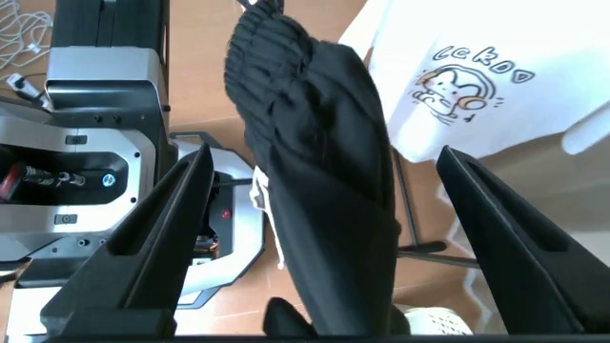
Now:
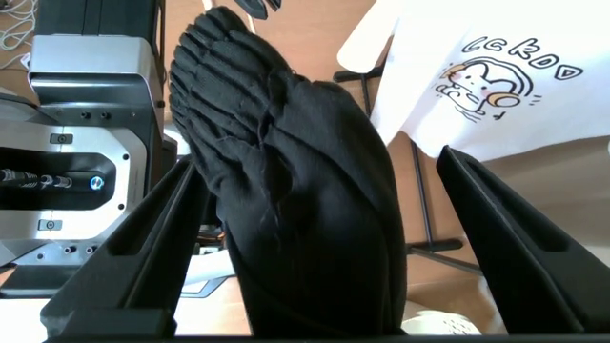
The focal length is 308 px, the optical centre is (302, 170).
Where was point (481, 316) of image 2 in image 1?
[469, 315]
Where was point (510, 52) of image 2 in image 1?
[473, 60]
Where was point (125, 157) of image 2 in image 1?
[136, 155]
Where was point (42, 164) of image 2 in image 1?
[58, 163]
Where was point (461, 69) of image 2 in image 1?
[433, 76]
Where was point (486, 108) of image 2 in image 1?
[458, 111]
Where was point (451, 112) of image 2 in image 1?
[427, 117]
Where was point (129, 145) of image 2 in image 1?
[139, 144]
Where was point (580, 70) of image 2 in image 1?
[532, 74]
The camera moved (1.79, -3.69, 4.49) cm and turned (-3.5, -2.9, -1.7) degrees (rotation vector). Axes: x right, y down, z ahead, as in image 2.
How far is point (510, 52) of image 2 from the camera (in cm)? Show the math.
In image 1: (473, 60)
Lens distortion: small
With the camera's turn undone = (473, 60) rotated by (3.5, 2.9, 1.7) degrees = (502, 40)
Disparity in y = 40 - 52 = -12 px
Pixels from centre = 40 - 170 = -130 px
Depth = (focal length * move down - pixels from centre * move ahead) / disparity = (308 * (-3.69) - (-130) * 4.49) / (-12) = (-1136.52 - (-583.7)) / (-12) = -552.82 / (-12) = 46.1 cm
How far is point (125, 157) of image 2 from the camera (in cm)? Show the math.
In image 1: (136, 155)
Lens distortion: small
With the camera's turn undone = (136, 155) rotated by (3.5, 2.9, 1.7) degrees = (156, 132)
Disparity in x = 156 - 125 = 31 px
Pixels from centre = 156 - 302 = -146 px
Depth = (focal length * move right - pixels from centre * move ahead) / disparity = (308 * 1.79 - (-146) * 4.49) / 31 = (551.32 - (-655.54)) / 31 = 1206.86 / 31 = 38.9 cm
